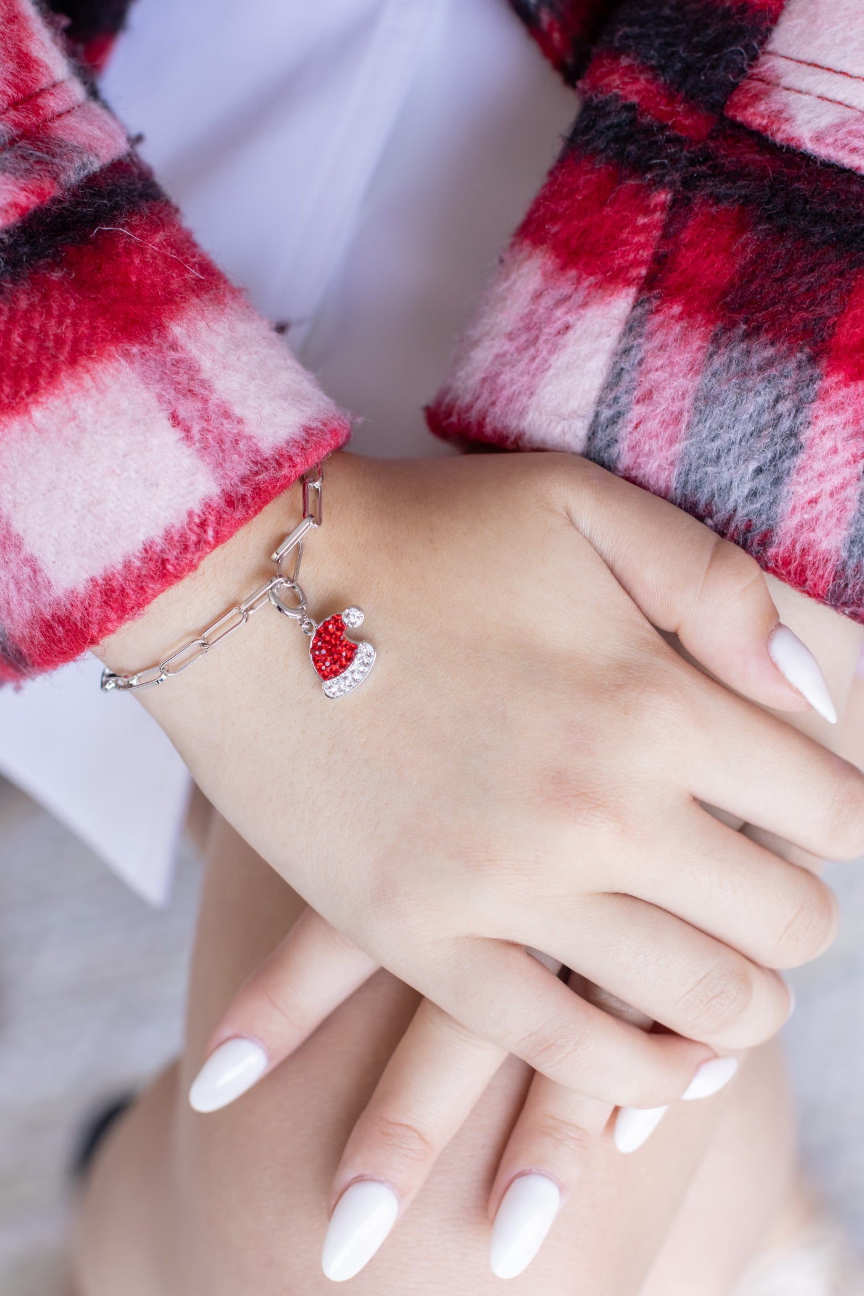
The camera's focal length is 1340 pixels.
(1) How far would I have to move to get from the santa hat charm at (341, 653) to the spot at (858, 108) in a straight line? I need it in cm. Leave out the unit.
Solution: 12.6
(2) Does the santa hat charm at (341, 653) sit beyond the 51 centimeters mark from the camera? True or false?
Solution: False
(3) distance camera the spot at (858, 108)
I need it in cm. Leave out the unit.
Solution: 22.4
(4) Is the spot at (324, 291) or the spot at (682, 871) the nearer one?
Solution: spot at (682, 871)
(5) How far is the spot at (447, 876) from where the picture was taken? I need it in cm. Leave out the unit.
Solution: 23.0
